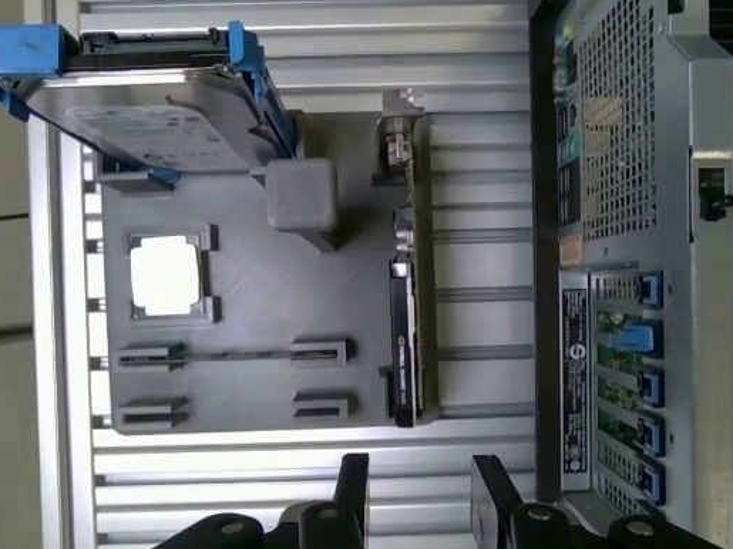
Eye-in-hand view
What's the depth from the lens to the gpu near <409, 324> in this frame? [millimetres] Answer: approx. 295mm
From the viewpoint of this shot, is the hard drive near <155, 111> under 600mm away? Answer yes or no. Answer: yes
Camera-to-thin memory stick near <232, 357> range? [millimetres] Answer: approx. 369mm
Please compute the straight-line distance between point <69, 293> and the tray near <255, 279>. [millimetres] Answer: approx. 129mm
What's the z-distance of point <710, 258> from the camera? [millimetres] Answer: approx. 203mm
